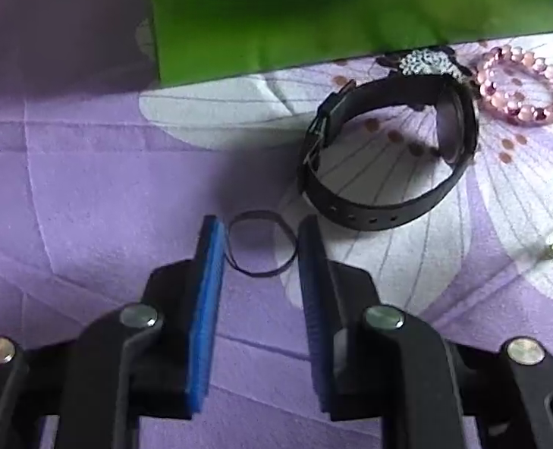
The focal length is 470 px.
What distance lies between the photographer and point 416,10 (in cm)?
18.5

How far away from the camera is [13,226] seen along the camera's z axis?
149mm

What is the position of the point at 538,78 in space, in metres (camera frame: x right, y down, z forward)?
(0.144, -0.071, 0.217)

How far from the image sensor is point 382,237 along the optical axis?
168 mm

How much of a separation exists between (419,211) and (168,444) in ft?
0.370

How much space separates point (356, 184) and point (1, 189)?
0.135 metres

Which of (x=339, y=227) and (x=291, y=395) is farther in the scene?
(x=339, y=227)

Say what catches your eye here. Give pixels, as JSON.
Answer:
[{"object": "thin black hair band", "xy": [258, 244]}]

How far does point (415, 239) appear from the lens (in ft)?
0.554

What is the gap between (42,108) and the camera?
0.172 metres

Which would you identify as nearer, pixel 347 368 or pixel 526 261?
pixel 347 368

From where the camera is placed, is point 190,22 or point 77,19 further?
point 77,19

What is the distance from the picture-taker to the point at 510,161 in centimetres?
19.0

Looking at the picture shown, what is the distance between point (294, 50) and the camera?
0.186m

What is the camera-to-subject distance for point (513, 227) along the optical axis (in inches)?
6.89

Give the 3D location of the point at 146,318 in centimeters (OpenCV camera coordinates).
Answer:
(-2.4, 1.8, 8.5)

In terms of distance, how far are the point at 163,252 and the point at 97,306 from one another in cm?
2.9
